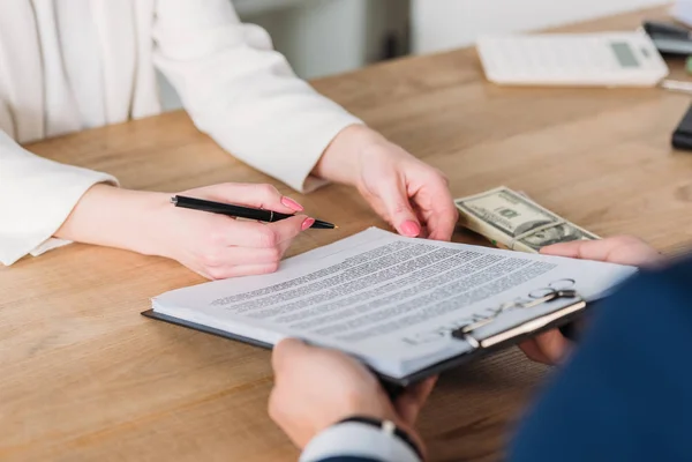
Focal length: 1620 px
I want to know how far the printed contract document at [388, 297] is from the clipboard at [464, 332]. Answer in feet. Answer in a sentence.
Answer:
The 3D distance between the printed contract document at [388, 297] and the clipboard at [464, 332] comes to 0.3 feet.
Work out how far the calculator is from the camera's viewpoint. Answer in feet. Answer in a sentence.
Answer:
The picture puts the calculator at a depth of 5.3 feet.
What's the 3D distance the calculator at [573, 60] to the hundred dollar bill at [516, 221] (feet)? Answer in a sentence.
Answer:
The segment joining the calculator at [573, 60] and the hundred dollar bill at [516, 221] has a length of 1.3 feet.
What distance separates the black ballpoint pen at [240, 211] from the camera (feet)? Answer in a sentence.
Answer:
The distance from the camera to the black ballpoint pen at [240, 211] is 4.0 feet.
